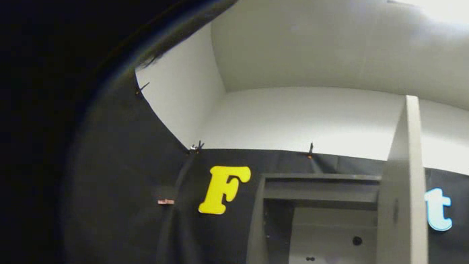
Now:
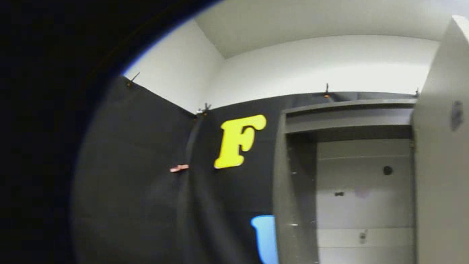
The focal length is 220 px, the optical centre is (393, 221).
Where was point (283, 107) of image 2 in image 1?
[267, 165]
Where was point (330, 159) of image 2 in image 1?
[304, 225]
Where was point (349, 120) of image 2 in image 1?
[321, 192]
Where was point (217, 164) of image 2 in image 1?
[200, 208]
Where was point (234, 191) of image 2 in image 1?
[213, 237]
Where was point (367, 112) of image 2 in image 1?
[339, 187]
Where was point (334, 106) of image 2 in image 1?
[310, 177]
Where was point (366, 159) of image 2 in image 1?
[338, 225]
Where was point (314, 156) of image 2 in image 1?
[290, 220]
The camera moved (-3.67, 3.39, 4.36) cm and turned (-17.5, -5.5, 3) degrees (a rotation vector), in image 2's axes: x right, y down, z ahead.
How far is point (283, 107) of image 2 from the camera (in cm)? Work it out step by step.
Match in image 1: (267, 165)
Lens distortion: too large to triangulate
Depth by eye ≈ 81.3 cm
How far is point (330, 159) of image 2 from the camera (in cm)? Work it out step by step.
Match in image 1: (304, 225)
Lens distortion: too large to triangulate
Depth by eye ≈ 75.1 cm
